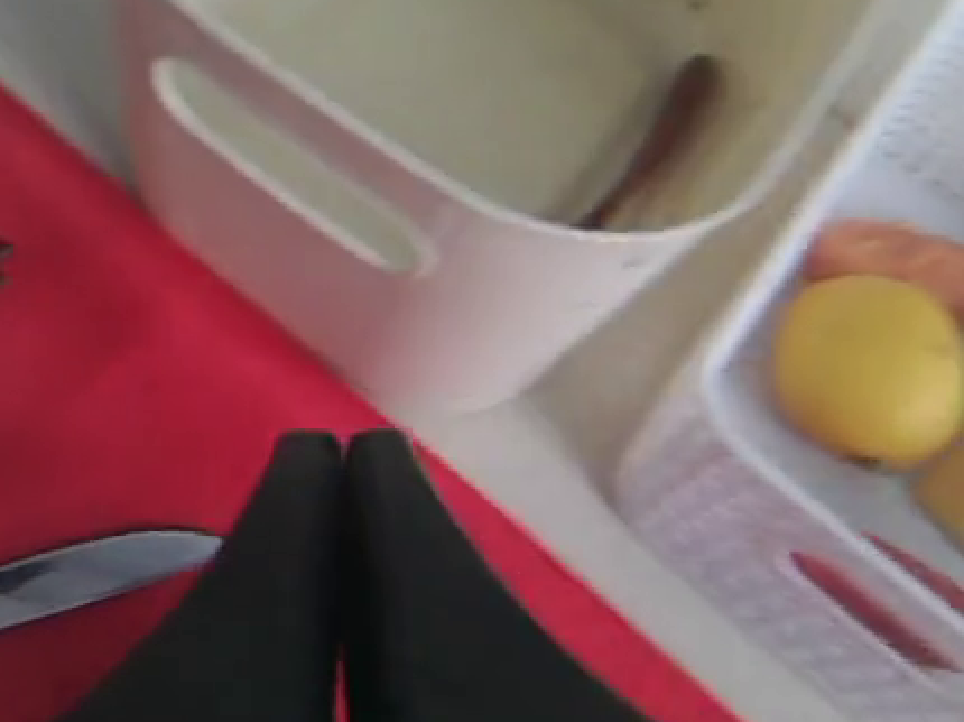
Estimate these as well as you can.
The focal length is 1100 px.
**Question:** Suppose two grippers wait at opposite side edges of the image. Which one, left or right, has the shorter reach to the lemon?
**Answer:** right

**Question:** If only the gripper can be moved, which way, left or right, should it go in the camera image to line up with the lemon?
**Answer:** right

